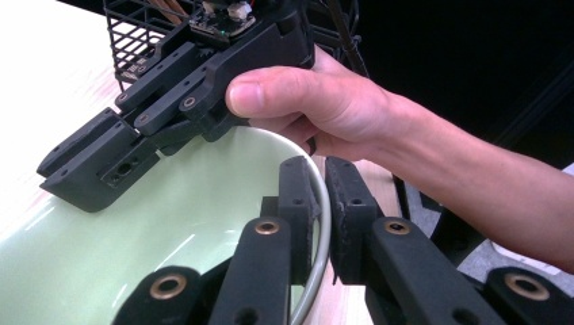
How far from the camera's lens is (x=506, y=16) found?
728mm

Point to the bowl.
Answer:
(168,237)

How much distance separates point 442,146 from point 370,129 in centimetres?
7.0

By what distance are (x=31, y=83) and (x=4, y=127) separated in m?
0.069

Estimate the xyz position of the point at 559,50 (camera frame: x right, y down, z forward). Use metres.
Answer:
(0.712, -0.292, 0.764)

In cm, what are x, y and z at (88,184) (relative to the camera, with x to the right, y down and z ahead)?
(-8.3, 0.9, 12.2)

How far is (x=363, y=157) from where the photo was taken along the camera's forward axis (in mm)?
219

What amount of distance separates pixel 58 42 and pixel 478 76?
97.6 cm

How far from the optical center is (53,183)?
11.5cm

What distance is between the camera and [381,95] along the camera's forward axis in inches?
7.27

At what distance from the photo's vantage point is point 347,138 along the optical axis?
0.190m

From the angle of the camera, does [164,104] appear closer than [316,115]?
Yes

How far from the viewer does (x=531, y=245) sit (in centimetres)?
25.2

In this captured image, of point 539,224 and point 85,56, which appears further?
point 85,56

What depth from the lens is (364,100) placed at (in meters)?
0.173

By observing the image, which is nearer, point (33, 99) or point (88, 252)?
point (88, 252)

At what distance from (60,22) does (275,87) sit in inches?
16.31

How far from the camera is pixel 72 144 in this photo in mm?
127
